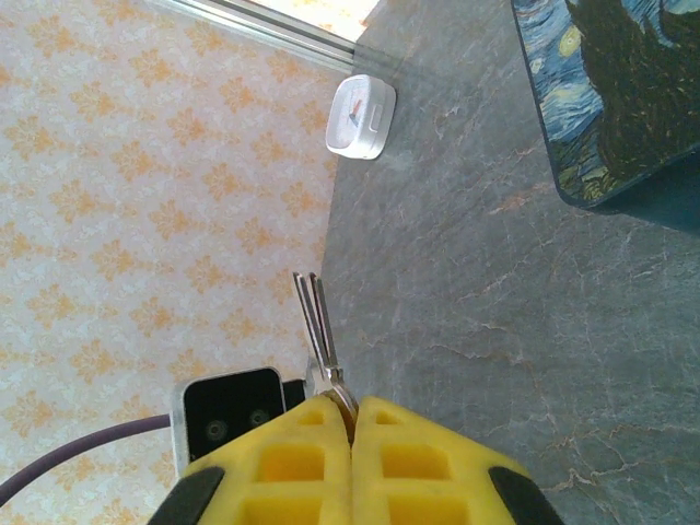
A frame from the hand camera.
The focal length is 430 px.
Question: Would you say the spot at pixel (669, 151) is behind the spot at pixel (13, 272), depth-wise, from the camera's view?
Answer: No

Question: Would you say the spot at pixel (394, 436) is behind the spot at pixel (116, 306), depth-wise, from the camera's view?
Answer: No

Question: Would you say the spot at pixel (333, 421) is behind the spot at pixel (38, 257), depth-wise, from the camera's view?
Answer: No

